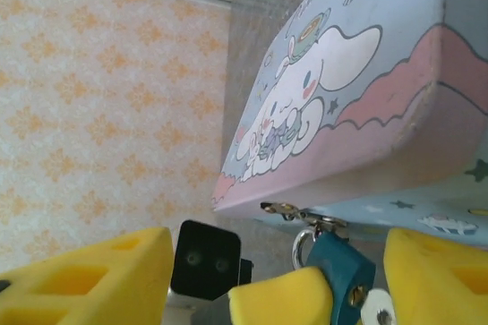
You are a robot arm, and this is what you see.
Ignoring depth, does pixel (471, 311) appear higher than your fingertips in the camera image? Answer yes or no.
no
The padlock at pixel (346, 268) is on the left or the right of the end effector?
right
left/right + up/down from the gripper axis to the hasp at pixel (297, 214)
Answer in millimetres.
right: 7 mm / down: 23 mm
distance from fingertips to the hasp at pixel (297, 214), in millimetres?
45 mm
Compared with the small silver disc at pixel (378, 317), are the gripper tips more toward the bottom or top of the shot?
top
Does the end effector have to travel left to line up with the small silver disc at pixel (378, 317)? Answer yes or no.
no
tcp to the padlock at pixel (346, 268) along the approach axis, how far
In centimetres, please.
1.3 cm
